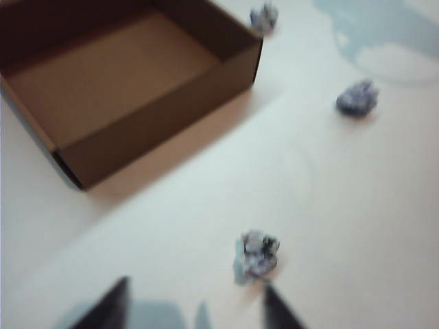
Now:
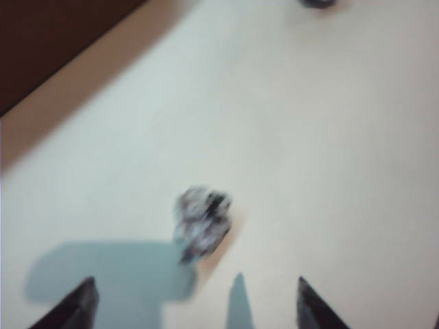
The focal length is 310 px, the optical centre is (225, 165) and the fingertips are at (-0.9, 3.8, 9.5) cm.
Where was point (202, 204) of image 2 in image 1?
[258, 243]
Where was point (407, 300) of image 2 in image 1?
out of view
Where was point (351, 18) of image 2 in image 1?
[380, 127]
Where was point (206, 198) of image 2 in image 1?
[262, 238]
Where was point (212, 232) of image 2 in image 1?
[263, 264]
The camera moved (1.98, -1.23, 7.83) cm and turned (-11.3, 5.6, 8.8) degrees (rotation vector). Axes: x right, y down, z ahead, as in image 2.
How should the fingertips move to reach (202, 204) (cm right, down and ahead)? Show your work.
Same point in image 1: (258, 243)
Lens distortion: small
Corrected for the turn = (258, 243) rotated by (11.3, -5.6, -8.8) degrees = (234, 177)
Shift in x = 234 - 202 = 32 px
Pixels from centre = 234 - 225 = 9 px
Depth = (focal length × move right - pixels from centre × move ahead) / shift = (310 × 1.98 - 9 × 7.83) / 32 = (613.8 - 70.47) / 32 = 543.33 / 32 = 17.0 cm
Right of the camera = (x - centre x) × depth / focal length = (202 - 225) × 17.0 / 310 = -1.3 cm
Down from the camera = (y - centre y) × depth / focal length = (204 - 165) × 17.0 / 310 = 2.1 cm
From the fingertips = (right, down, depth) - fingertips = (-1.3, 2.1, 17.0) - (-0.9, 3.8, 9.5) = (-0.4, -1.7, 7.5) cm
Between the fingers? no
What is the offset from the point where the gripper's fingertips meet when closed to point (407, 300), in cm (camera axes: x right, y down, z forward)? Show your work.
Same point in image 1: out of view, so can't triangulate
Depth by eye ≈ 17.6 cm
Right of the camera = (x - centre x) × depth / focal length = (407 - 225) × 17.6 / 310 = 10.3 cm
Down from the camera = (y - centre y) × depth / focal length = (300 - 165) × 17.6 / 310 = 7.7 cm
From the fingertips = (right, down, depth) - fingertips = (10.3, 7.7, 17.6) - (-0.9, 3.8, 9.5) = (11.2, 3.9, 8.1) cm
Between the fingers? no
